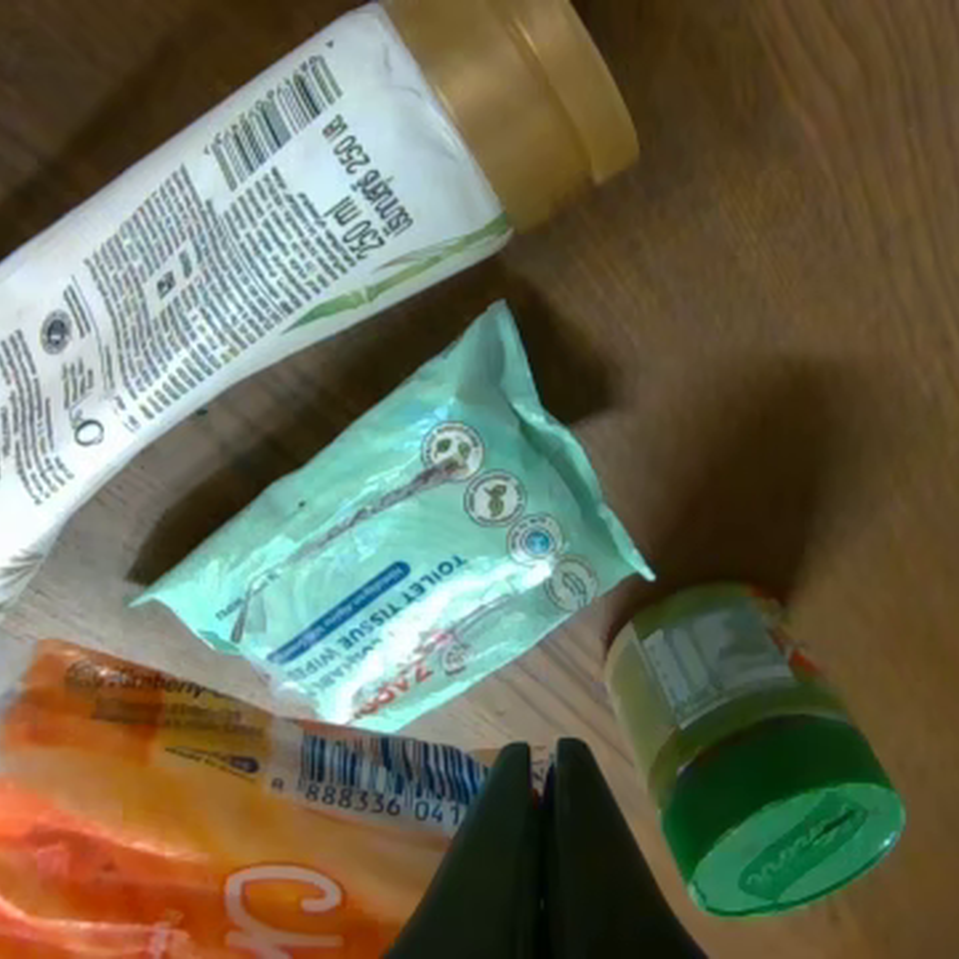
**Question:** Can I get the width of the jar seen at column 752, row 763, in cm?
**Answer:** 6.1 centimeters

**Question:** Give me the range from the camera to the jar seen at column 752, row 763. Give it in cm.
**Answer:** 23.5 centimeters

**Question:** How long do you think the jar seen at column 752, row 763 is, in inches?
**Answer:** 4.0 inches

